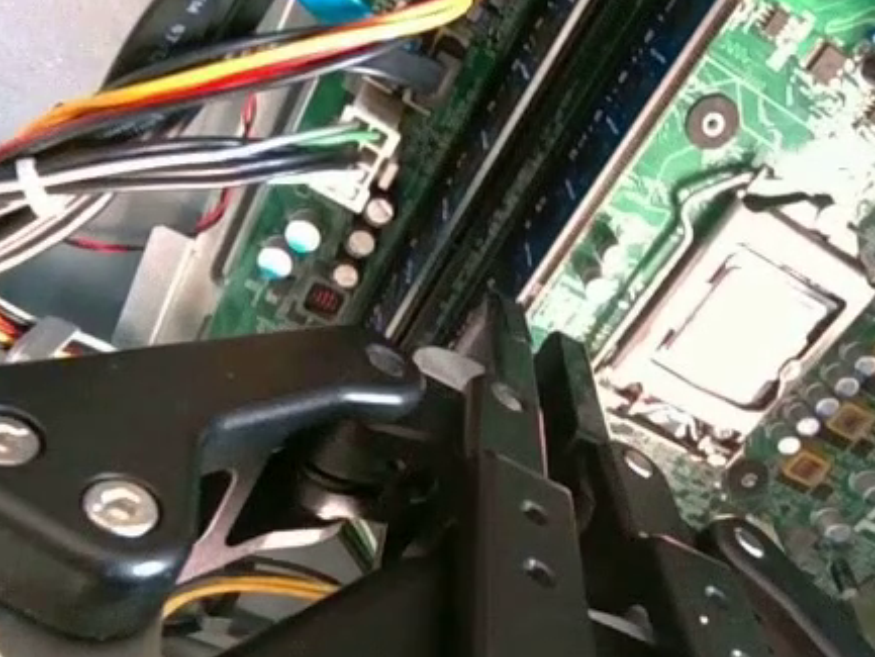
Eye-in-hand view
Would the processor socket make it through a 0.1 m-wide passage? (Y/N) Y
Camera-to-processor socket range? Around 0.199 m
